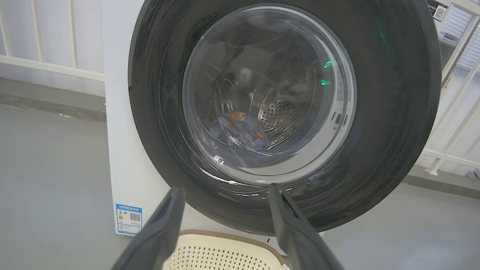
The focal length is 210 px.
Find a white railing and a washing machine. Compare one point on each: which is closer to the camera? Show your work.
White railing: pixel (60, 68), depth ≈ 95.4 cm
Washing machine: pixel (267, 92), depth ≈ 45.0 cm
Depths: 45.0 < 95.4
Answer: washing machine
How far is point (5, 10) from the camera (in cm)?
83.6
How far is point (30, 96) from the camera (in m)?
0.97
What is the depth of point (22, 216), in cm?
54.3
